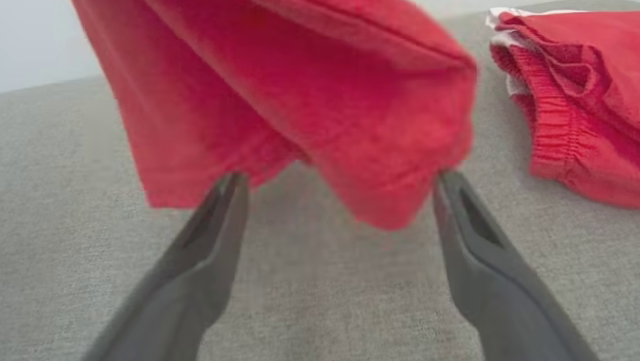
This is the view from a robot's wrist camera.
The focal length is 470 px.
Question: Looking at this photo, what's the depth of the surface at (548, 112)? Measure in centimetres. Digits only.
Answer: 19.9

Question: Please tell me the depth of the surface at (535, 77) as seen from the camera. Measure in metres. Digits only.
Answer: 0.220

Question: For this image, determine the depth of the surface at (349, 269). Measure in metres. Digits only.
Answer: 0.207

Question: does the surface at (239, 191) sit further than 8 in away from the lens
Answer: No.

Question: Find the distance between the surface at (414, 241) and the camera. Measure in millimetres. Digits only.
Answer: 211

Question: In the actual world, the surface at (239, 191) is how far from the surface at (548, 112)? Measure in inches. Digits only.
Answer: 6.2

